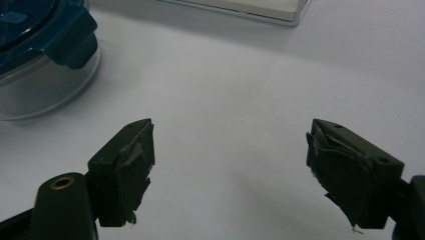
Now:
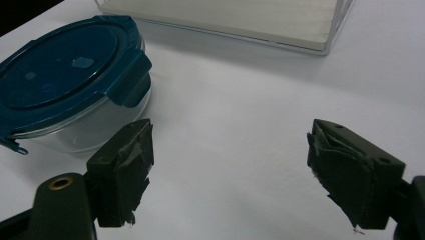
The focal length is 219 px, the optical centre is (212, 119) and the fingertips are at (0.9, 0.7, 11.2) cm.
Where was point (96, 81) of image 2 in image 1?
[31, 38]
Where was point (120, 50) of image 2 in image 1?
[59, 6]
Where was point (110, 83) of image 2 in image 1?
[48, 40]
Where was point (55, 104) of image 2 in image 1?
out of view
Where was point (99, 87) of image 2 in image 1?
[35, 44]
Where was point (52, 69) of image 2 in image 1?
out of view
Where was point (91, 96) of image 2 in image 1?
[25, 53]
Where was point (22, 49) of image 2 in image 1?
out of view
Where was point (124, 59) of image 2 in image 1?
[64, 16]
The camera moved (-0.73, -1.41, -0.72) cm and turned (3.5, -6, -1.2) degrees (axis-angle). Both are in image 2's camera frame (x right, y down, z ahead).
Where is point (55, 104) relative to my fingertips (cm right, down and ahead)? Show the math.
Match in image 1: out of view, so can't triangulate
Depth by eye: about 15.7 cm
Right of the camera = (x - centre x) * depth / focal length = (55 - 212) * 15.7 / 219 = -11.3 cm
Down from the camera = (y - centre y) * depth / focal length = (104 - 119) * 15.7 / 219 = -1.1 cm
From the fingertips = (right, down, depth) - fingertips = (-11.3, -1.1, 15.7) - (0.9, 0.7, 11.2) = (-12.2, -1.8, 4.5) cm
Is that point where the fingertips would close? no
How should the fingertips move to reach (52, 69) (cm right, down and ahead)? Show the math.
Match in image 1: out of view, so can't triangulate
Depth by eye: about 18.3 cm
Right of the camera: about -13.5 cm
Down from the camera: about -4.3 cm
From the fingertips = (right, down, depth) - fingertips = (-13.5, -4.3, 18.3) - (0.9, 0.7, 11.2) = (-14.4, -5.0, 7.1) cm
Is that point where the fingertips would close? no
